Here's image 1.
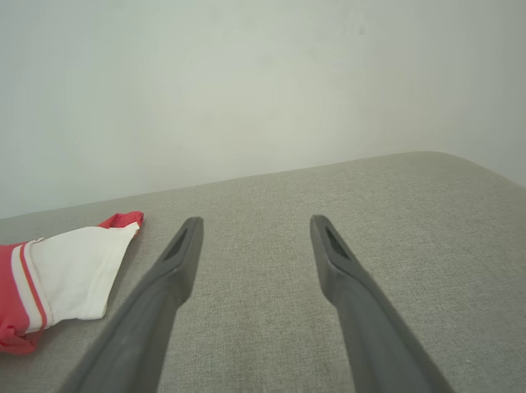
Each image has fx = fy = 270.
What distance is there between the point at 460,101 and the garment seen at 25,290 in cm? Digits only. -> 75.3
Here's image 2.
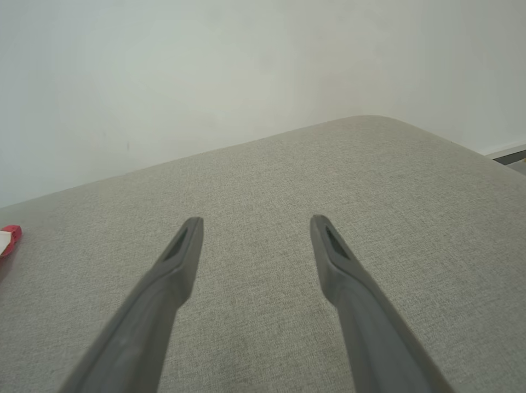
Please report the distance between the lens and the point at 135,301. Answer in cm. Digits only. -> 6.9
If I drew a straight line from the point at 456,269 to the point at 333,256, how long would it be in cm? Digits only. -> 14.4
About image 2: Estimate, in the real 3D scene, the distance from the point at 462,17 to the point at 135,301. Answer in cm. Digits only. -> 77.5
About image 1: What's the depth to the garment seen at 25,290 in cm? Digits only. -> 21.0
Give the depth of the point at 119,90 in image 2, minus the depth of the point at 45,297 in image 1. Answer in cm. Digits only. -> 30.3
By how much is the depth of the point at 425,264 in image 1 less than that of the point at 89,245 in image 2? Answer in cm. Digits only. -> 3.4
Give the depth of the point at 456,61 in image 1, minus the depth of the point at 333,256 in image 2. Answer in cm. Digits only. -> 44.4
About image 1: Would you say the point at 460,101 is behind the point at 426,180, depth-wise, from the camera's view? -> Yes.
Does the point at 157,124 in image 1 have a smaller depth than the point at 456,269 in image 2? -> No.
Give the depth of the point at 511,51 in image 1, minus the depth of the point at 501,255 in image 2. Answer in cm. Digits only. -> 34.2
